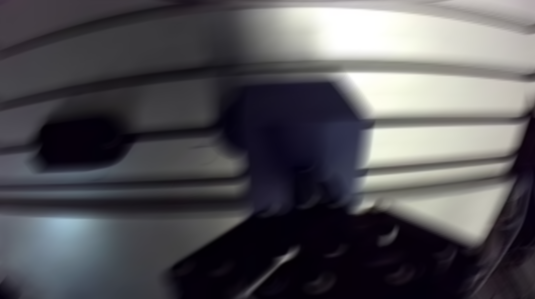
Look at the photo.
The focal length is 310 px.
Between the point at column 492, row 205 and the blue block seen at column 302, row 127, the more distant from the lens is the point at column 492, row 205.
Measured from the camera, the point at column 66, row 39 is 19.9 cm away.
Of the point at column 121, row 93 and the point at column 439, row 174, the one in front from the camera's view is the point at column 121, row 93.
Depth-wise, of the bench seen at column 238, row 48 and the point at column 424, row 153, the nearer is the bench seen at column 238, row 48.
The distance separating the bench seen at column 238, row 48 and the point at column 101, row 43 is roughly 10.7 cm.
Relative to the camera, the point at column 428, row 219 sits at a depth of 29.2 cm.
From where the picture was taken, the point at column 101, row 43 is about 20.3 cm away.
